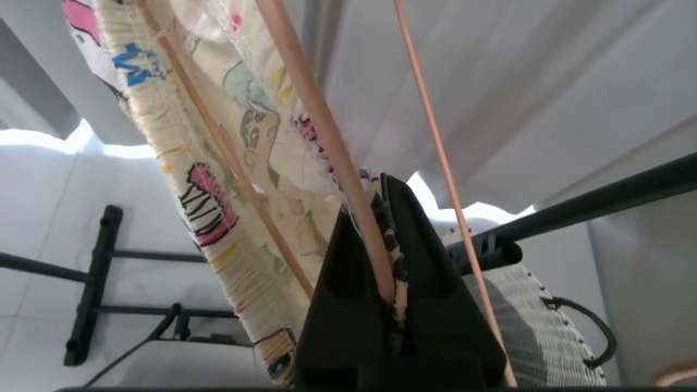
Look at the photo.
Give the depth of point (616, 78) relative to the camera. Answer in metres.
About 0.593 metres
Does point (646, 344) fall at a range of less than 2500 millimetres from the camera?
Yes
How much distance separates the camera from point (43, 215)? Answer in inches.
About 35.2 inches
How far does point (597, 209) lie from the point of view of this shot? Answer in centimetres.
About 26.7 centimetres
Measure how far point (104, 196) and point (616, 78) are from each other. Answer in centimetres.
About 121.0 centimetres
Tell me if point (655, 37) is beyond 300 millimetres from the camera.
Yes
